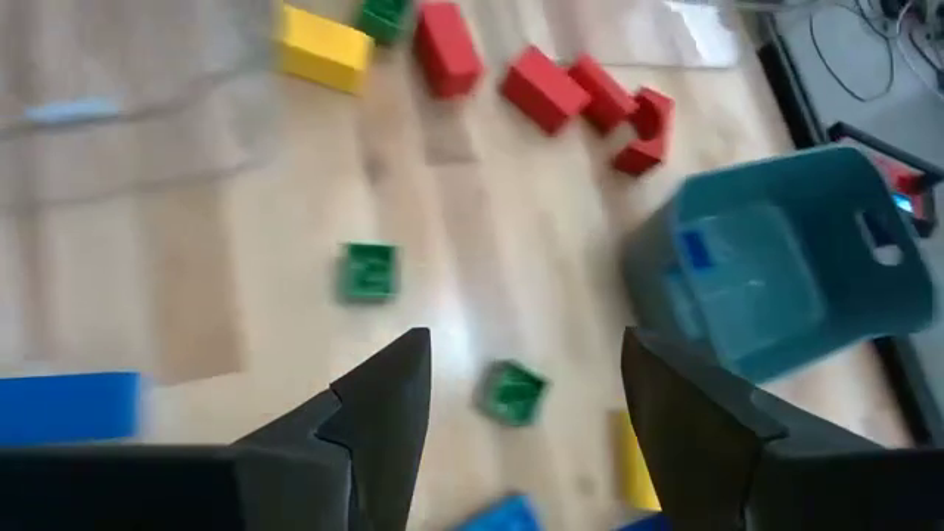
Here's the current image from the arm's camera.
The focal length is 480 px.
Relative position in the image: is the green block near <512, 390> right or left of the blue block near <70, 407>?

right

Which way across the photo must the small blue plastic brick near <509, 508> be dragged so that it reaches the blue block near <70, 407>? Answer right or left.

left

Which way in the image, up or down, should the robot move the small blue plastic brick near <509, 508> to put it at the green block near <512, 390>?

up

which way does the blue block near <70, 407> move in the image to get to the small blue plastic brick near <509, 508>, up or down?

down

